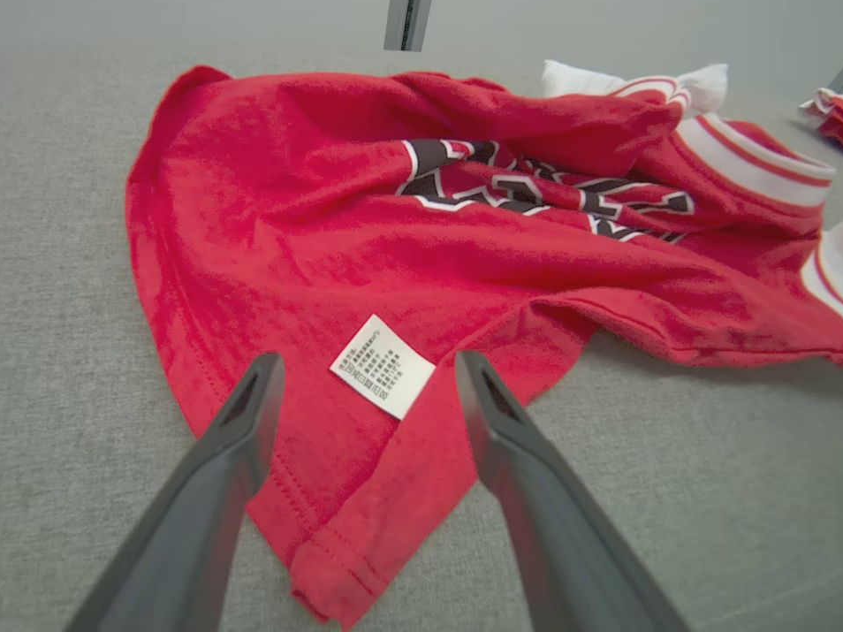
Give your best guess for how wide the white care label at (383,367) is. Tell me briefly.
3.1 cm
